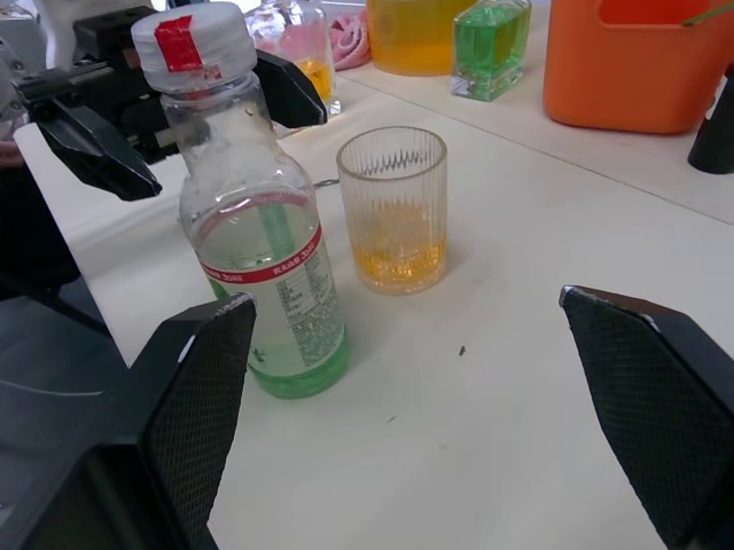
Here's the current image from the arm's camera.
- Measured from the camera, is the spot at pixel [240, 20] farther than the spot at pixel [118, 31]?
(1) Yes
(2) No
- 2
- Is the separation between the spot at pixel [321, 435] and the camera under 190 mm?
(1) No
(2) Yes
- 1
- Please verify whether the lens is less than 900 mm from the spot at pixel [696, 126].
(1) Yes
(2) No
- 1
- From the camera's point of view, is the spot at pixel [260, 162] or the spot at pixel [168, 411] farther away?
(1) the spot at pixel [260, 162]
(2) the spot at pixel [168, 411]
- 1
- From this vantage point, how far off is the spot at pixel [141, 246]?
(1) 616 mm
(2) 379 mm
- 2
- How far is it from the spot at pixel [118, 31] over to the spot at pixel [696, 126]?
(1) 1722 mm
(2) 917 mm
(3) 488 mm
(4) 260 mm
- 3
